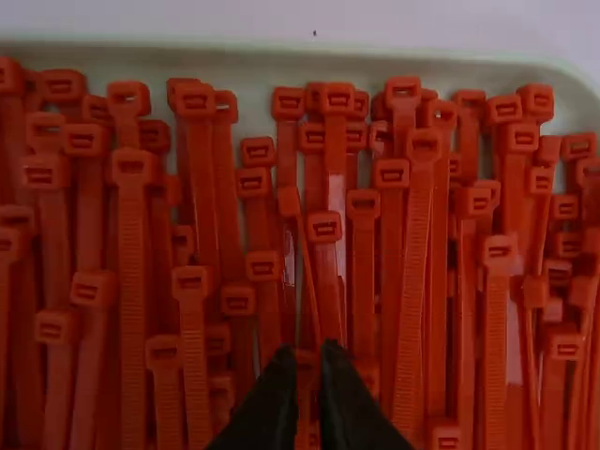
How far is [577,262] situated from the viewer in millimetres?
112

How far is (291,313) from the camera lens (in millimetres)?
103

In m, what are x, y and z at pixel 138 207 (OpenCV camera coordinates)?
(-0.041, -0.005, 0.089)

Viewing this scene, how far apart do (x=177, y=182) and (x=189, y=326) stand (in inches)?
1.47

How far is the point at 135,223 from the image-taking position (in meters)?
0.089

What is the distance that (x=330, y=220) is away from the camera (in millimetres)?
98

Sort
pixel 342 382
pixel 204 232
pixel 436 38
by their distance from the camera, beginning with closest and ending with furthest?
pixel 342 382
pixel 204 232
pixel 436 38

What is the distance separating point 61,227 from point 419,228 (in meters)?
0.092

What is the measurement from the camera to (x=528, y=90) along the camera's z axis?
10.7cm

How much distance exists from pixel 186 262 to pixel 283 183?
0.111 ft

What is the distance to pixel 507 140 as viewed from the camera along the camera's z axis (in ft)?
0.342

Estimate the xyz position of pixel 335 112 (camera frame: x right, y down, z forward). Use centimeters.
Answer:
(0.7, -3.1, 9.8)

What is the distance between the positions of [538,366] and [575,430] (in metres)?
0.023

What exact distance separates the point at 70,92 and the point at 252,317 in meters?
0.076

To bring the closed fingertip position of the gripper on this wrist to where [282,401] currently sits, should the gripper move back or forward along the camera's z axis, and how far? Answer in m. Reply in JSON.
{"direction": "back", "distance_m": 0.023}

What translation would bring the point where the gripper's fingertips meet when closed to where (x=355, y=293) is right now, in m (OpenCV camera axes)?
(0.013, -0.016, 0.008)

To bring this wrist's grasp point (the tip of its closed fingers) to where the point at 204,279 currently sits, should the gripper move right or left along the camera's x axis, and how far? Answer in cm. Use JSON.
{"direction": "left", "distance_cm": 2.6}

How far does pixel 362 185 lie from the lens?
0.358 ft

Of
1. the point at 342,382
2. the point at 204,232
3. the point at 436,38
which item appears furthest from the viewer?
the point at 436,38

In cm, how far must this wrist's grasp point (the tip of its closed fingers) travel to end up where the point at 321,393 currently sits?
0.9

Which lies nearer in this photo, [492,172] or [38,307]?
[38,307]

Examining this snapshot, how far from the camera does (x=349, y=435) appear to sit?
61 millimetres

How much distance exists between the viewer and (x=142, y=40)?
9.4 cm

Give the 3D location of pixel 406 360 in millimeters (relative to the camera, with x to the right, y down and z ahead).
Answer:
(27, 37, 102)

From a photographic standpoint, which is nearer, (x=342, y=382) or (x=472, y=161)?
(x=342, y=382)

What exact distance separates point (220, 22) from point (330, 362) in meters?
0.099
